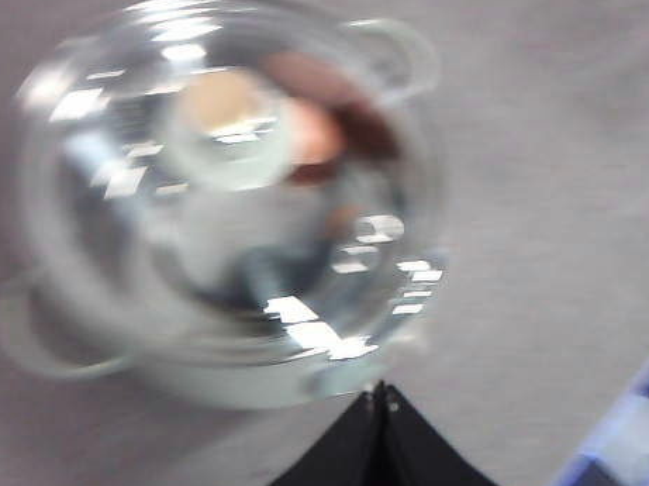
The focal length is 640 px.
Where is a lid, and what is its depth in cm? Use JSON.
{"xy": [223, 179], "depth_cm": 32.9}
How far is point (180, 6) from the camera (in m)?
0.396
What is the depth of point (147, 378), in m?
0.456
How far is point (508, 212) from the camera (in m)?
0.535
